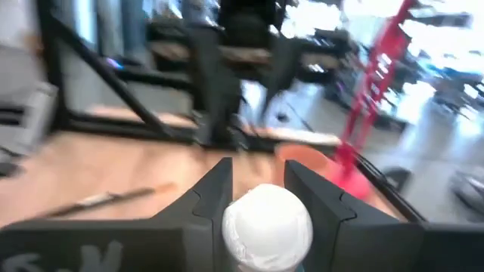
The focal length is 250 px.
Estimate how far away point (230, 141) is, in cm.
59.9
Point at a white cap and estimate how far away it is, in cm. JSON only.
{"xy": [266, 227], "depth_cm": 6.8}
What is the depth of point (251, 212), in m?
0.071
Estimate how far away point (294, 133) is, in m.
0.771
